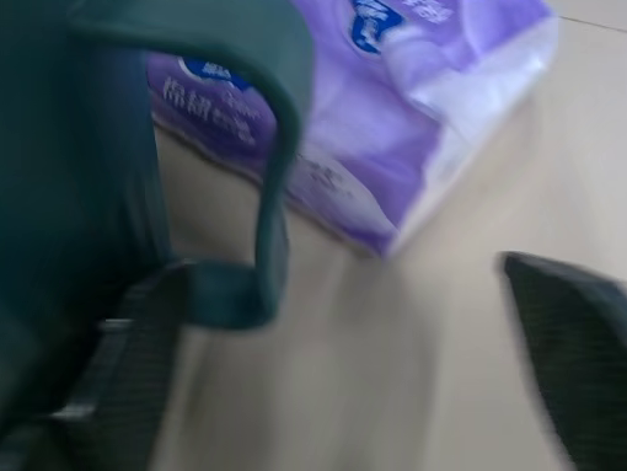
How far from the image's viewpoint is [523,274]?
0.309 ft

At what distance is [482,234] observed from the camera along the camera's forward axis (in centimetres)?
14.7

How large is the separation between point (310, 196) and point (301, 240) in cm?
1.3

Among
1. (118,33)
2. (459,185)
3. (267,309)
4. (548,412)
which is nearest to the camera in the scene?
(118,33)

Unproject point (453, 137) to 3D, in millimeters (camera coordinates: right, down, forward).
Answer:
(36, -26, 126)

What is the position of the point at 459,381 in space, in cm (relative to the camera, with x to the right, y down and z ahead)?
(3.6, 3.6, 12.1)

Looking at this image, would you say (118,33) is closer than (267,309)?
Yes

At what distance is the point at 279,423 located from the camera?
0.110 meters

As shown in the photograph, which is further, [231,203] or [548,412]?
[231,203]

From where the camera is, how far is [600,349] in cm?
7.1

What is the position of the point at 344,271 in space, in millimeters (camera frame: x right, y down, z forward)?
(8, 10, 134)

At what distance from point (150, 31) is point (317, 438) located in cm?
8.9

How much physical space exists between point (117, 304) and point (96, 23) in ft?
0.127

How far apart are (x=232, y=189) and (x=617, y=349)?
10.3 cm

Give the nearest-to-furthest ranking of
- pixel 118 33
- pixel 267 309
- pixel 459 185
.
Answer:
pixel 118 33 < pixel 267 309 < pixel 459 185

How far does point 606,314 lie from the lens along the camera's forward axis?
0.235 feet

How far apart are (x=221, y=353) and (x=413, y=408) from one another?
4.7cm

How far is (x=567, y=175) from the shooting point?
16.4 centimetres

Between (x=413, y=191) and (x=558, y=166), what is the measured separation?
7.4 cm

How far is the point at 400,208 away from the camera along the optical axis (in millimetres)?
123

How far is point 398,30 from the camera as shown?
0.435ft

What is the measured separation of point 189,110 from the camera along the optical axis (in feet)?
0.433
